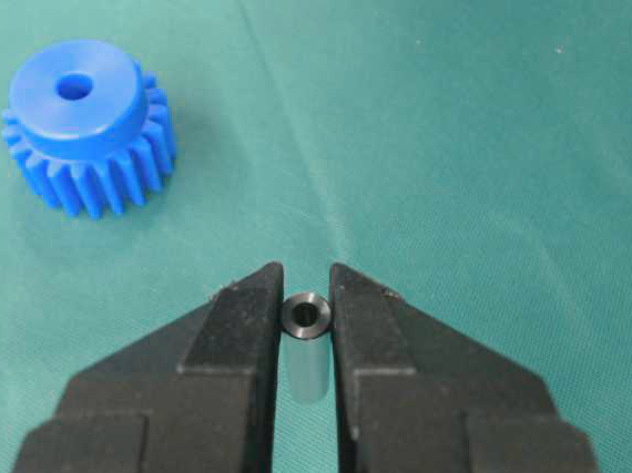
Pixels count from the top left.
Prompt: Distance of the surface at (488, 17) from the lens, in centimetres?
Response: The depth is 36.0 cm.

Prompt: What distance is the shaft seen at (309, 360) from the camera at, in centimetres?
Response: Its depth is about 15.5 cm.

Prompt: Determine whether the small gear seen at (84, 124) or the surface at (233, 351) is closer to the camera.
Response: Going with the surface at (233, 351).

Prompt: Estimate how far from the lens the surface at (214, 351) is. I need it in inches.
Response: Roughly 4.0 in from the viewpoint.

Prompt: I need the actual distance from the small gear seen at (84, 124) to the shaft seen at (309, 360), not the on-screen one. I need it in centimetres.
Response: Around 15.3 cm.

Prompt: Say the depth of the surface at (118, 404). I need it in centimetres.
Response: Approximately 8.5 cm.

